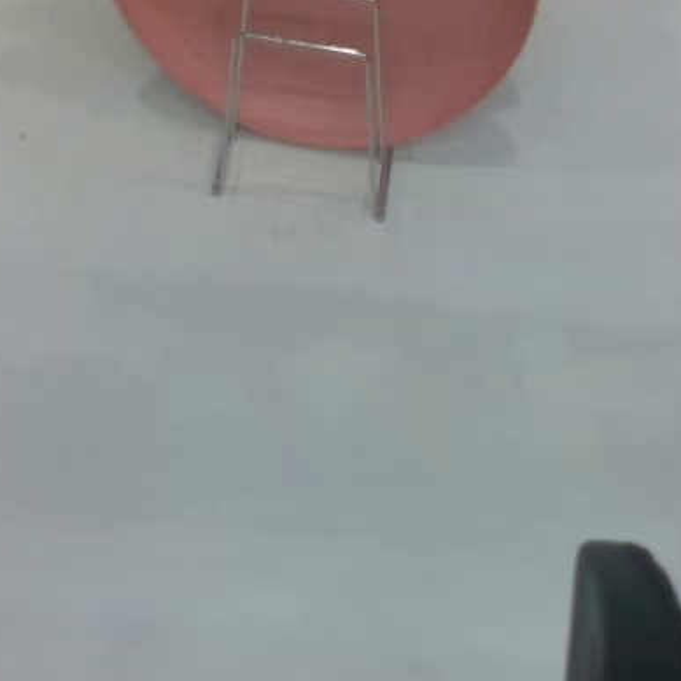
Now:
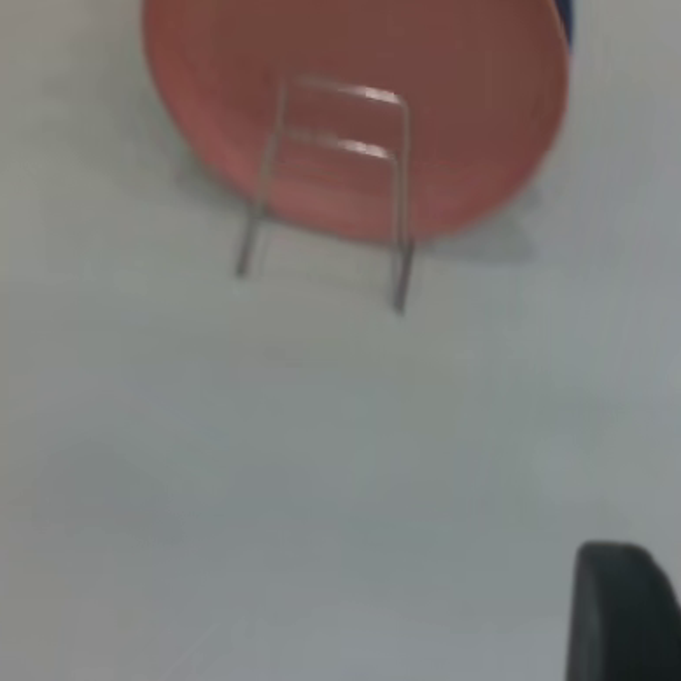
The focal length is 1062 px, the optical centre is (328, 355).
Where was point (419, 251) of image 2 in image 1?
[397, 159]
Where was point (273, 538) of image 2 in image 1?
[264, 456]
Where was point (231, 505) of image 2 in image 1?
[219, 425]
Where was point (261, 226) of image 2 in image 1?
[234, 144]
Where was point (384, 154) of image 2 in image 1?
[355, 53]
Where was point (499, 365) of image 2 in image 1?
[485, 269]
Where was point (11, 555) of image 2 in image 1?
out of view
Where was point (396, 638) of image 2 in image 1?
[393, 547]
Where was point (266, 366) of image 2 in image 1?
[247, 285]
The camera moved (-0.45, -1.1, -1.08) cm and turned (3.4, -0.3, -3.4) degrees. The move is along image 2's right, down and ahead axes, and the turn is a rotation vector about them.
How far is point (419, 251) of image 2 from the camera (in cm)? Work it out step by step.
In image 1: (397, 159)
Lens distortion: small
Corrected for the turn = (397, 159) rotated by (-3.4, 0.3, 3.4) degrees = (411, 228)
Parallax in y = 228 - 251 = -23 px
Pixels from centre = 228 - 355 = -127 px
Depth = (focal length * move down - pixels from centre * move ahead) / parallax = (1062 * (-1.1) - (-127) * (-1.08)) / (-23) = (-1168.2 - 137.16) / (-23) = -1305.36 / (-23) = 56.8 cm
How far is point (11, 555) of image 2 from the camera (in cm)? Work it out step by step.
In image 1: out of view, so can't triangulate
Estimated depth ≈ 45.8 cm
